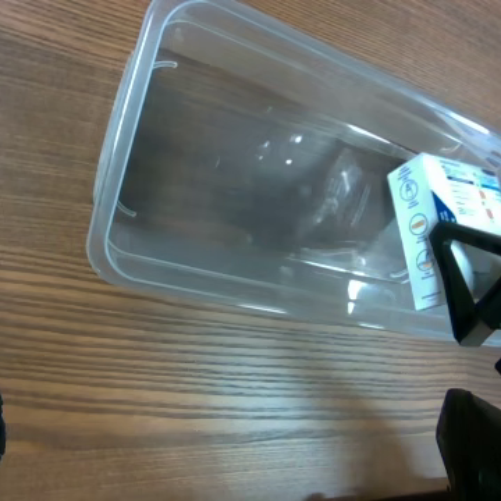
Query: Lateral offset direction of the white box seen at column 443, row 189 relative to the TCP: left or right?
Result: Right.
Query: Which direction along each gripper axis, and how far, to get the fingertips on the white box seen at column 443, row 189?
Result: Right by 15.1 centimeters, down by 2.6 centimeters, forward by 22.6 centimeters.
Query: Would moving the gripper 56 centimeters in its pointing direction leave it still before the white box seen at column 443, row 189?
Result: No.
